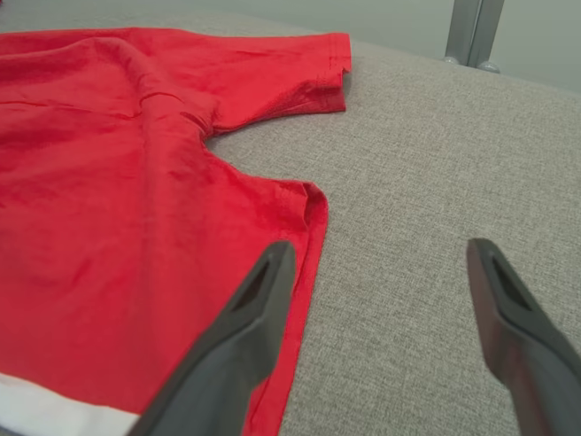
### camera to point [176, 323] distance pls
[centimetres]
17.9 cm.

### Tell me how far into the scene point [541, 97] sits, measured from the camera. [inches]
12.1 in.

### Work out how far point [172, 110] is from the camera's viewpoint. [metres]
0.267 m.

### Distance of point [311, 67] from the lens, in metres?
0.297 m.

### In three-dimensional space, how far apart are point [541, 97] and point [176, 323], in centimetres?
29.9 cm.

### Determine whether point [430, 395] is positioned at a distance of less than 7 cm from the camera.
No.

